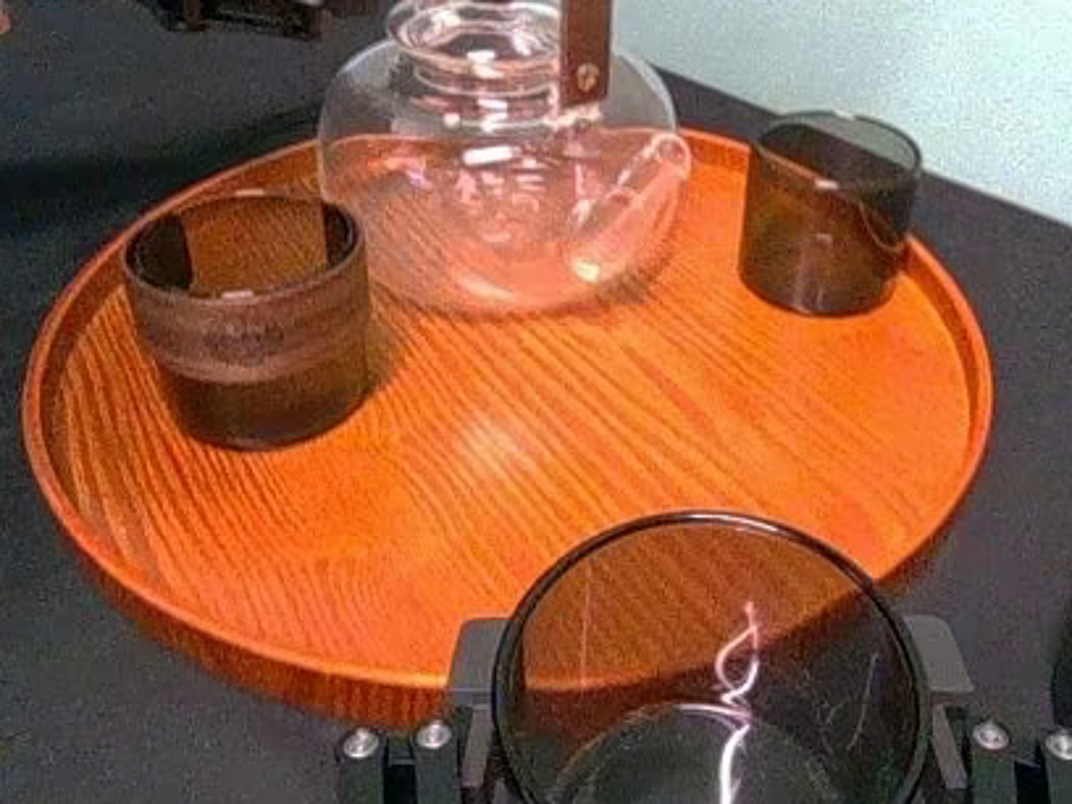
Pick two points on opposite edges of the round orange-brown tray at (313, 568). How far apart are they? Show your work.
True span ≈ 30.1 cm
Edge pixels: (55, 516), (986, 349)
Span in the image = √((986 - 55)² + (516 - 349)²) = 946 px
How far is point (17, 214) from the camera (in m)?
0.44
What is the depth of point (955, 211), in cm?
50.3
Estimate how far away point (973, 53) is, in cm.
50.8
